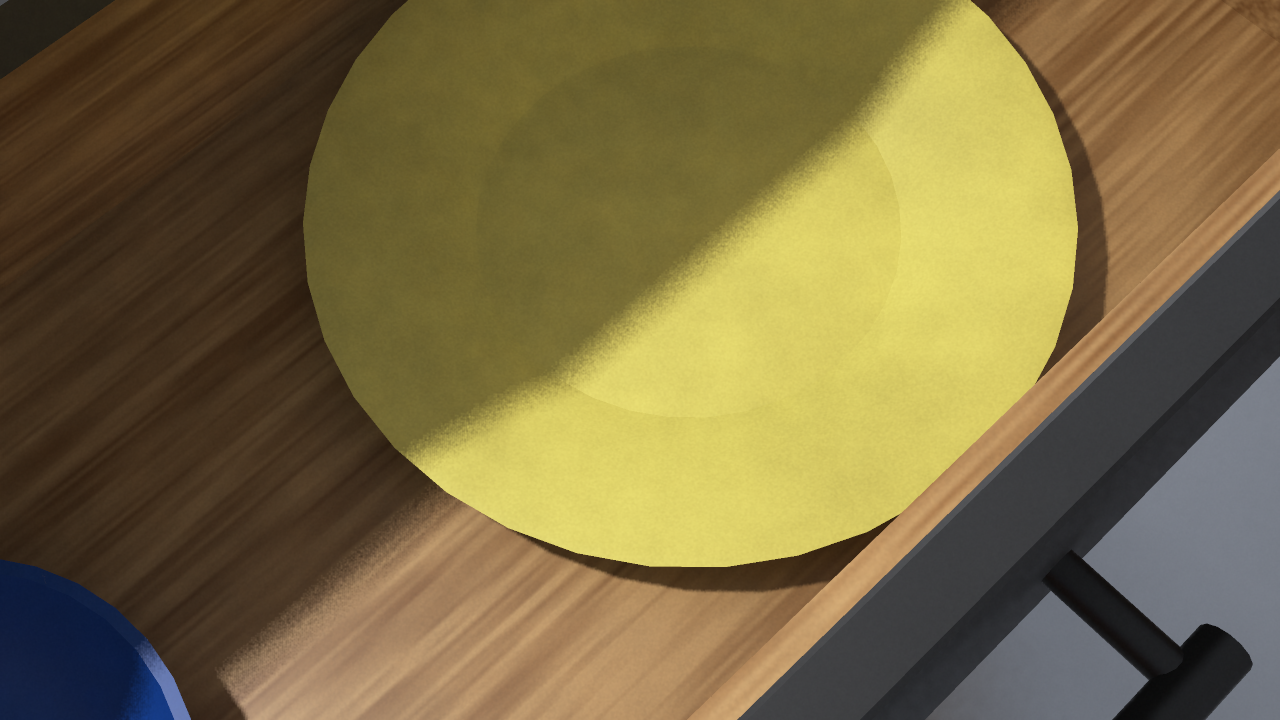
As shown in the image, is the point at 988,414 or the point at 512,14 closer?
the point at 988,414

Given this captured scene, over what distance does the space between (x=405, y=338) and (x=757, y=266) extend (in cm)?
8.6

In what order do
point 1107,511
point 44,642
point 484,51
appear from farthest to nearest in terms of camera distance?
point 484,51
point 44,642
point 1107,511

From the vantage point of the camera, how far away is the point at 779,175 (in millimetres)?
389

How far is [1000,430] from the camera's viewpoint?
245 mm

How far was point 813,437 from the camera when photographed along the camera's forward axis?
353 mm

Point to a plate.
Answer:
(689, 260)

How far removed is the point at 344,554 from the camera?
13.93 inches

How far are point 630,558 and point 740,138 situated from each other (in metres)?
0.117

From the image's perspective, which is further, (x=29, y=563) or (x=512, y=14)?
(x=512, y=14)

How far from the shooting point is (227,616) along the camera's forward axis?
348mm

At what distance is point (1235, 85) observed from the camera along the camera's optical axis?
0.402 m

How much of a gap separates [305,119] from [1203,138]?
0.229m

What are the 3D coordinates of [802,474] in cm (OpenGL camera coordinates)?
(3.6, -2.5, -34.7)

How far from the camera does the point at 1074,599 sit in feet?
0.903

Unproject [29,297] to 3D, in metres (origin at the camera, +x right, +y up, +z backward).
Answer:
(-0.150, 0.015, -0.382)

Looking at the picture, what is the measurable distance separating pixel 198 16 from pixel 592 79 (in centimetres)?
9.8

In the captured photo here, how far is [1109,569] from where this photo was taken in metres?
0.685
